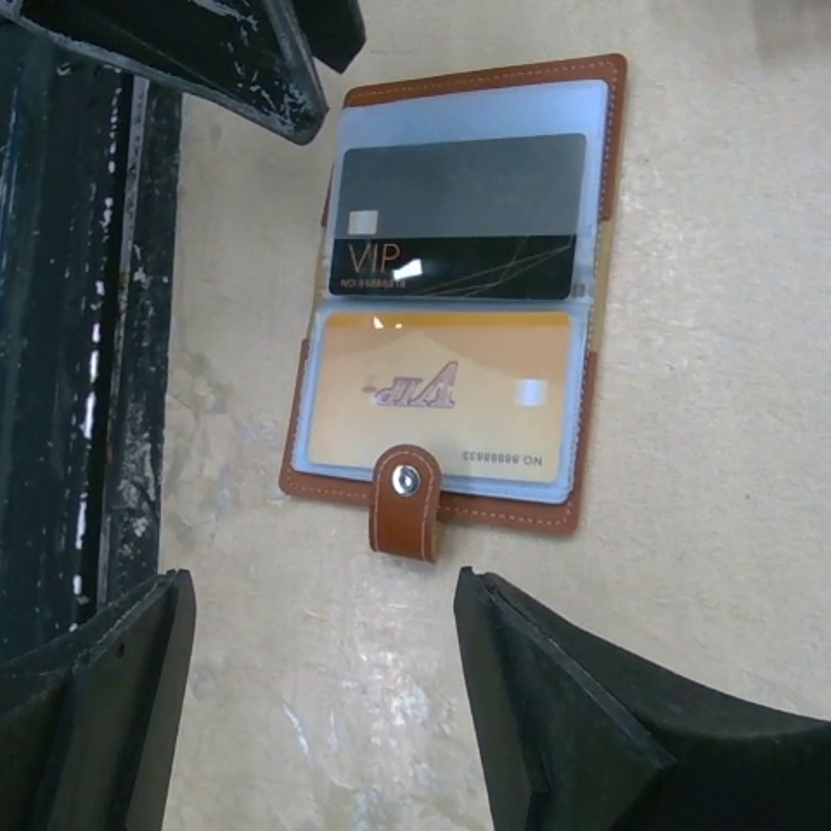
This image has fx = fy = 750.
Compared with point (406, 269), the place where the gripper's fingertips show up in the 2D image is lower.
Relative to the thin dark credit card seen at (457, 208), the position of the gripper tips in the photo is lower.
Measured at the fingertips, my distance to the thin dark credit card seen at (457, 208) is 15.0 centimetres.
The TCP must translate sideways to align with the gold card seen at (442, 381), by 3.7 centimetres to the right.
